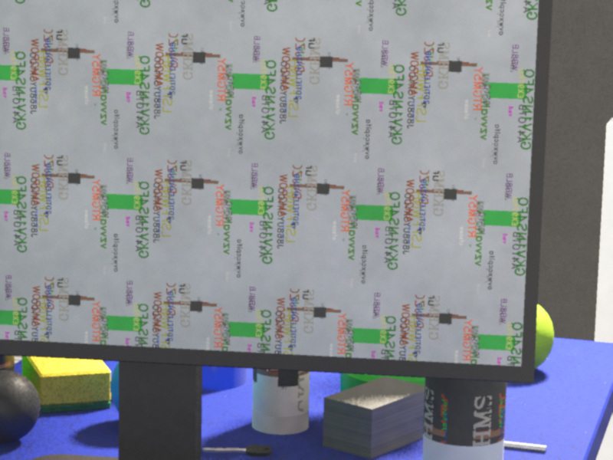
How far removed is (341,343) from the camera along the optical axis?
122.5 centimetres

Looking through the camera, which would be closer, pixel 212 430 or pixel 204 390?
pixel 212 430

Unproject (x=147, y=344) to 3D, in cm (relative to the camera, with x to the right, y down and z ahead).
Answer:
(-11.0, 7.9, 124.1)

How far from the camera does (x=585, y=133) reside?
4.21 m

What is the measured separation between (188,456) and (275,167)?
0.22m

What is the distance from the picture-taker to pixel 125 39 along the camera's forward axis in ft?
3.94

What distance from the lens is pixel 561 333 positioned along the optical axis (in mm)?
4322

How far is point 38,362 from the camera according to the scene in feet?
4.98

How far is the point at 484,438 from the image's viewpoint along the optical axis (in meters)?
1.30

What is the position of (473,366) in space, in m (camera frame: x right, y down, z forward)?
(0.113, 0.092, 1.218)

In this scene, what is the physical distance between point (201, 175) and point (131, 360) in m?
0.14

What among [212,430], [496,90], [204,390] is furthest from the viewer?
[204,390]

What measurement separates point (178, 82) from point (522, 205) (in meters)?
0.24

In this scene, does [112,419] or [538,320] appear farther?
[538,320]

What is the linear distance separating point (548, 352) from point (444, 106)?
49.9cm

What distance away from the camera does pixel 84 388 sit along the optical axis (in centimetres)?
149.6

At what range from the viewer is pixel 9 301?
1.25 m
